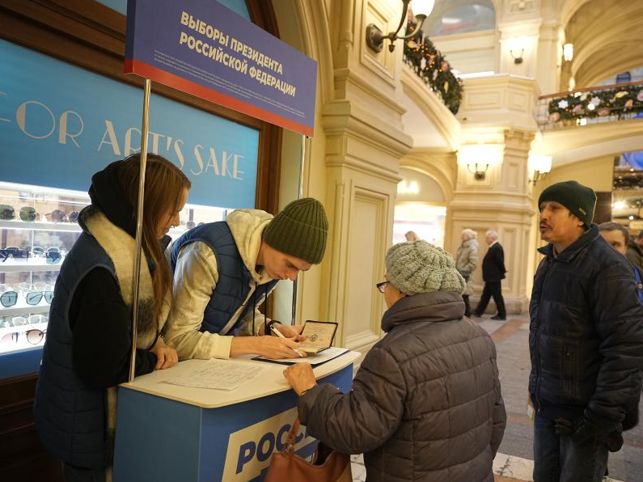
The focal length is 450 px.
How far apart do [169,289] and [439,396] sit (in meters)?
0.95

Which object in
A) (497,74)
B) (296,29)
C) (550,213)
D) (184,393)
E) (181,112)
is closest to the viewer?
(184,393)

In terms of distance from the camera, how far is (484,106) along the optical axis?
32.9 ft

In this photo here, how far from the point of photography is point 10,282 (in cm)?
204

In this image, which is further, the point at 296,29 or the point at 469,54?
the point at 469,54

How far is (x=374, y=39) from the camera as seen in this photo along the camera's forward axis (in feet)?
12.7

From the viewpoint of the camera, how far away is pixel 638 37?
1494 cm

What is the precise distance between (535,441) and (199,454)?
174 centimetres

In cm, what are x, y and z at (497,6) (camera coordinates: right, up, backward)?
(453, 603, -1154)

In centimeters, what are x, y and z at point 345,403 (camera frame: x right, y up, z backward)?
(7, -48, -133)

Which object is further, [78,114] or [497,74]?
[497,74]

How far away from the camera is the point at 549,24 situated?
36.2 feet

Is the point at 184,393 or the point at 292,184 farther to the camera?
the point at 292,184

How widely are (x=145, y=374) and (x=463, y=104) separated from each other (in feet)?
33.1

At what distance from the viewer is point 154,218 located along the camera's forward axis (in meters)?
1.50

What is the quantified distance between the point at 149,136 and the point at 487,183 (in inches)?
347

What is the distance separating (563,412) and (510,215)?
8.54m

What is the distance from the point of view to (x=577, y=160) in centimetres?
1182

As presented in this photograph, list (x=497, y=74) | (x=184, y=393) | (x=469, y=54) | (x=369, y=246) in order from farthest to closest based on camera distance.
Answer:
(x=469, y=54), (x=497, y=74), (x=369, y=246), (x=184, y=393)

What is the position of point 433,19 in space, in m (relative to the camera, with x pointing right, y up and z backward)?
(3.38, 6.70, -13.67)

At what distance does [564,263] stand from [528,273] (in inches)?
405

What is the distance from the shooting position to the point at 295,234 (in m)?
1.71

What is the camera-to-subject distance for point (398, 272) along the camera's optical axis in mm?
1399
